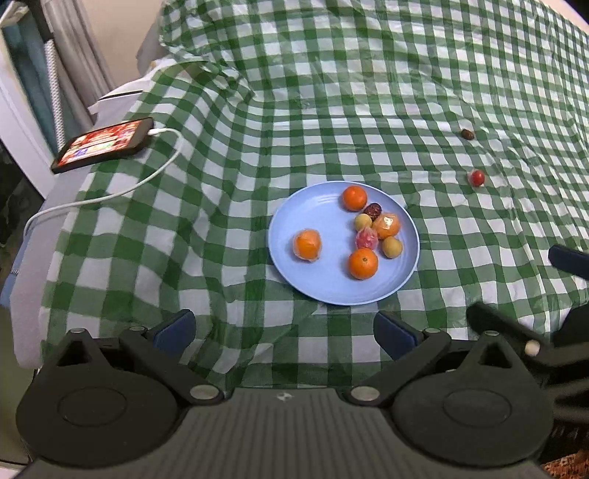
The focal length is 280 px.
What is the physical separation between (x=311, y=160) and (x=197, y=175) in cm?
20.6

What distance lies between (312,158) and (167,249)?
313mm

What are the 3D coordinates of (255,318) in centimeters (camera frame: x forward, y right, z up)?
(30.6, -3.5, -8.4)

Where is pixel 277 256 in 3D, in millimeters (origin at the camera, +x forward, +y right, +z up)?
(342, -11, -14)

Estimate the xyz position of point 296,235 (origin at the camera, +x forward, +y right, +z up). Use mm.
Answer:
(336, 13, 11)

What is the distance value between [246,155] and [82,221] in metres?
0.31

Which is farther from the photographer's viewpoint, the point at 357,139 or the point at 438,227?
the point at 357,139

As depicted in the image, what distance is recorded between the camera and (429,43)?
45.8 centimetres

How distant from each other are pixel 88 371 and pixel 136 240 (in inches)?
8.27

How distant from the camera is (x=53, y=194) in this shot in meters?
0.25

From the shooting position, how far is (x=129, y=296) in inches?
8.07

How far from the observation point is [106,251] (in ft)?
0.71

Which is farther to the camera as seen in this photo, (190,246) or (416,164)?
(416,164)

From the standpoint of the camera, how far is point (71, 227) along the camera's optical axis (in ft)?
0.71

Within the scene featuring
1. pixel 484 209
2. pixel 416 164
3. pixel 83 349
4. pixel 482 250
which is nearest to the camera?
pixel 83 349

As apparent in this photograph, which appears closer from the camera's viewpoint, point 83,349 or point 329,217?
point 83,349

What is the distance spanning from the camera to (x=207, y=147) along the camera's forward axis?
0.42 metres

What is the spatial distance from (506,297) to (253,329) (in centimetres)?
34.2

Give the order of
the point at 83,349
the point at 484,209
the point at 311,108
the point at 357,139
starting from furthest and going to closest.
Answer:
1. the point at 311,108
2. the point at 357,139
3. the point at 484,209
4. the point at 83,349

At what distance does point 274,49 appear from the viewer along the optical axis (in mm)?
503

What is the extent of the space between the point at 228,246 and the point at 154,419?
32.4 centimetres

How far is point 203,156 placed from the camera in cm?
40.2

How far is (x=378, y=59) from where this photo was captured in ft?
1.67
